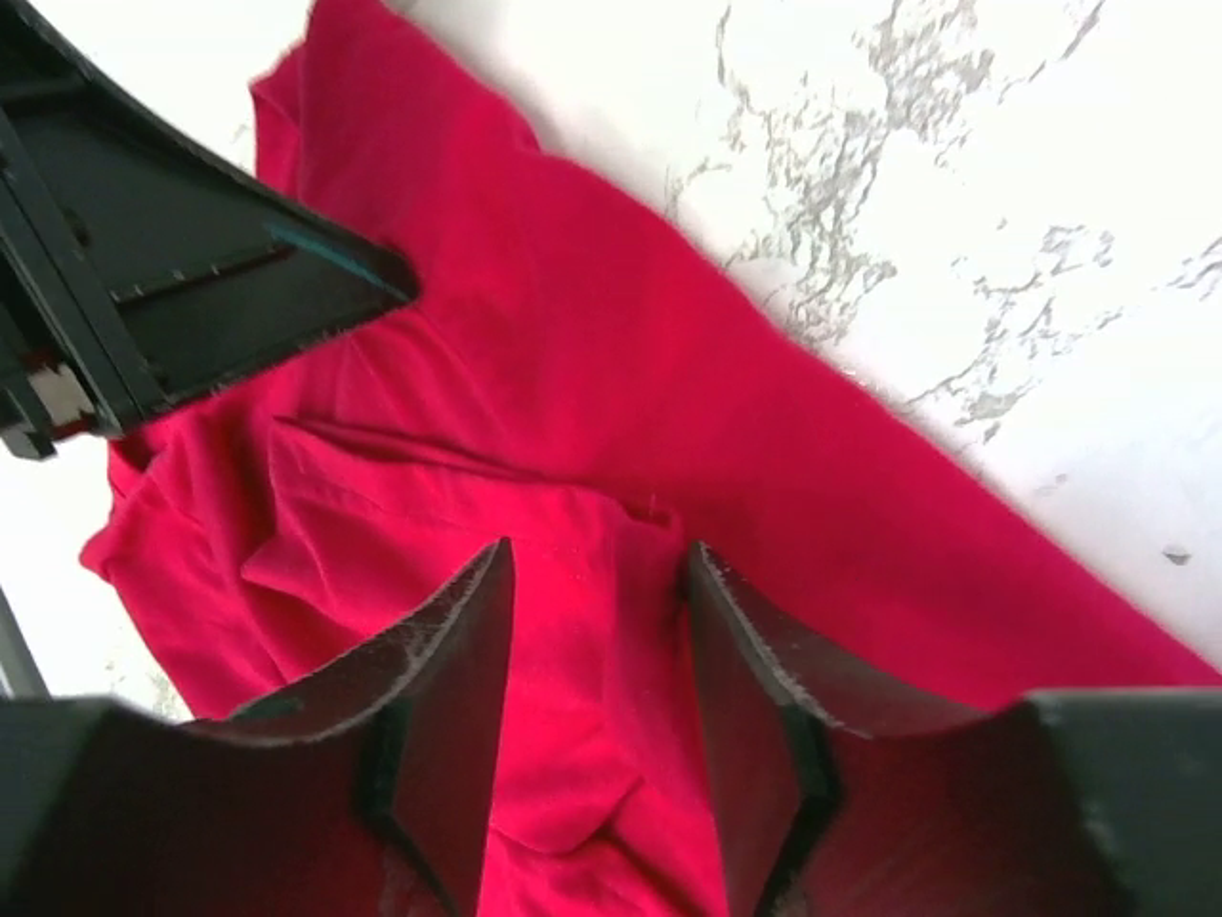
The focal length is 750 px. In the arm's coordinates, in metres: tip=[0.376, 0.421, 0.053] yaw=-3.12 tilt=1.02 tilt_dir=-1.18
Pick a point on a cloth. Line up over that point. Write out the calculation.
Cloth: pixel (579, 396)
Spot straight below the gripper: (645, 557)
Offset right in the picture ≈ -0.020 m
Offset up in the picture ≈ 0.037 m
Picture right, in the arm's axes = (cos(yaw), sin(yaw)) = (cos(-3.12), sin(-3.12)) = (-1.000, -0.022)
Picture up, in the arm's axes = (-sin(yaw), cos(yaw)) = (0.022, -1.000)
Move = offset right · picture right + offset up · picture up = -0.020 · (-1.000, -0.022) + 0.037 · (0.022, -1.000) = (0.021, -0.037) m
Goal = tip + move = (0.376, 0.421) + (0.021, -0.037) = (0.397, 0.384) m
Distance to move = √(0.021² + (-0.037)²) = 0.043 m
Lined up before the move (within 0.02 m)? 0.043 ≥ 0.02, so no
